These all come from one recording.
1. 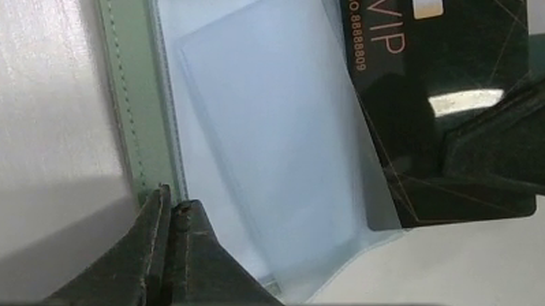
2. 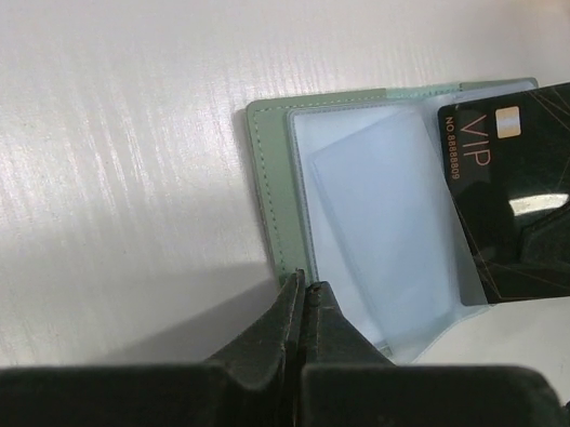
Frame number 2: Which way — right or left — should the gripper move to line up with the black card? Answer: right
